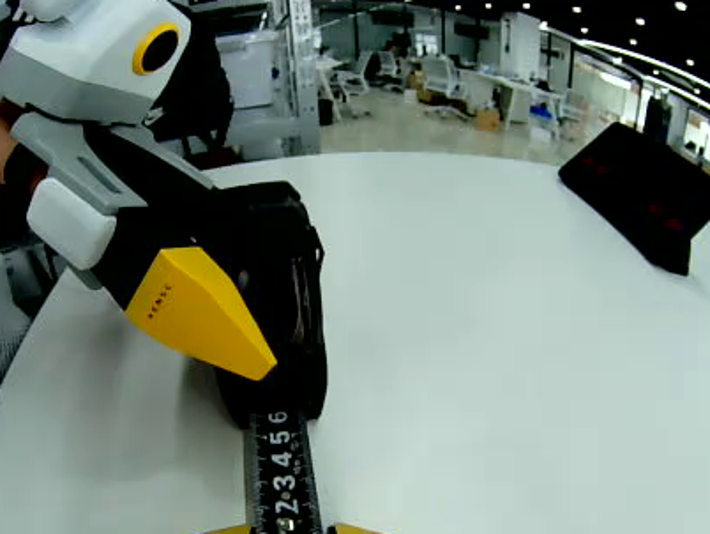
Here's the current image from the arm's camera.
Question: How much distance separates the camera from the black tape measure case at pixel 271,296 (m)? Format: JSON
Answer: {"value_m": 0.135}

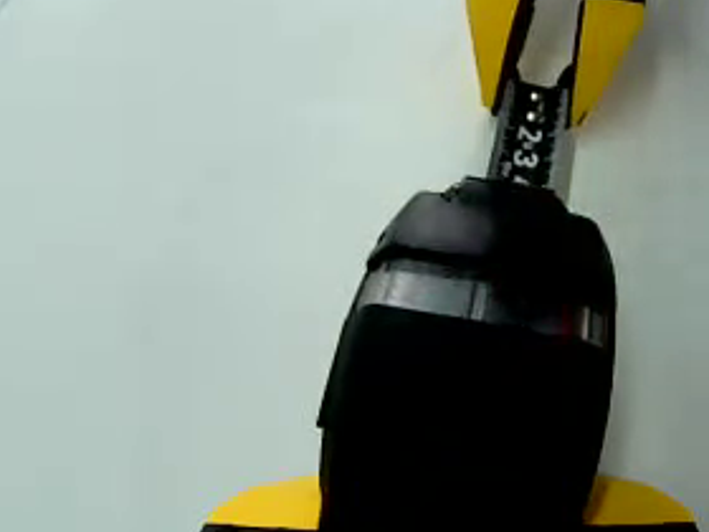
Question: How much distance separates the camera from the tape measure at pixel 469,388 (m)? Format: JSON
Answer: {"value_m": 0.069}

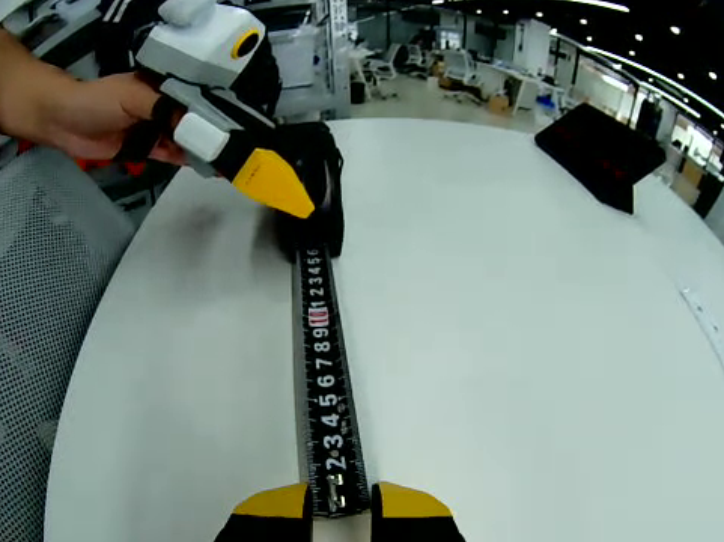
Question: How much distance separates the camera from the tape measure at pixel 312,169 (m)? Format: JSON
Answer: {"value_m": 0.198}

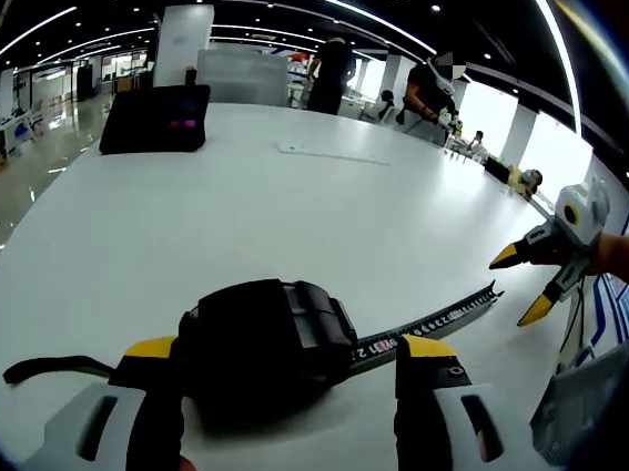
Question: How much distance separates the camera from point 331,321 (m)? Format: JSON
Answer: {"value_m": 0.089}

